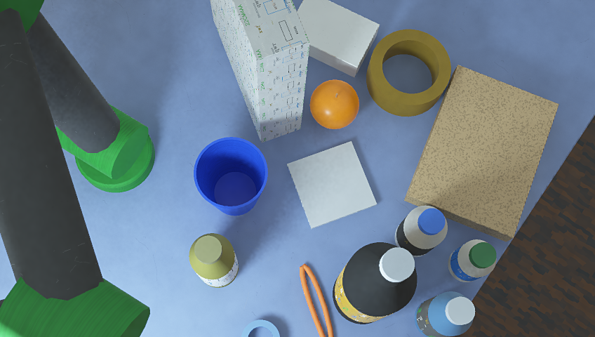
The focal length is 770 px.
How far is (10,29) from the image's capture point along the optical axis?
52.3 cm

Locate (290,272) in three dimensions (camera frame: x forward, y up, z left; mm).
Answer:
(991, -135, 9)

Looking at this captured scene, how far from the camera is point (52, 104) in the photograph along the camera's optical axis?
0.717m

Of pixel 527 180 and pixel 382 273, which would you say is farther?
pixel 527 180

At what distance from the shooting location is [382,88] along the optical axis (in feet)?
3.304

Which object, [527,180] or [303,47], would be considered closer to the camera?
[303,47]

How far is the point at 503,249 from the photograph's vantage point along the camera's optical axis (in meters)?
1.007

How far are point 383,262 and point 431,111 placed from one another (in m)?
0.405

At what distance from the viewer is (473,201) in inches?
38.88

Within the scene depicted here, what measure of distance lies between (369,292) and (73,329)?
1.094 ft

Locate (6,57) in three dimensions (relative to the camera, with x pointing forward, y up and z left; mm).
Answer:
(518, 75, 196)

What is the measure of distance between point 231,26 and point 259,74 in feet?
0.328

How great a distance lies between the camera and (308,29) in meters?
1.036

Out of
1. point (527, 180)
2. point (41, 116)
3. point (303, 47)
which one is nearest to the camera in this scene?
point (41, 116)

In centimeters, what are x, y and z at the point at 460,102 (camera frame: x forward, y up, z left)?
(102.1, 8.7, -21.7)

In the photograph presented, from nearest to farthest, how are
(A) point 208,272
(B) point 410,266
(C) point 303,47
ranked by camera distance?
1. (B) point 410,266
2. (C) point 303,47
3. (A) point 208,272

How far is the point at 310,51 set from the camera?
105.1 cm

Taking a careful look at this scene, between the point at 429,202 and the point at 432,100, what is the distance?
13.5 centimetres

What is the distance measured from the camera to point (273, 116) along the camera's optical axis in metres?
0.943

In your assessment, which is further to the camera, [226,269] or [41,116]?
[226,269]

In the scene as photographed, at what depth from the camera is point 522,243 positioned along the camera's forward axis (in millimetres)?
1624

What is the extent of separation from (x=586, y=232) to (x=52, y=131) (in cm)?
135.7

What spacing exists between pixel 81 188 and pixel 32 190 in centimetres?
49.9
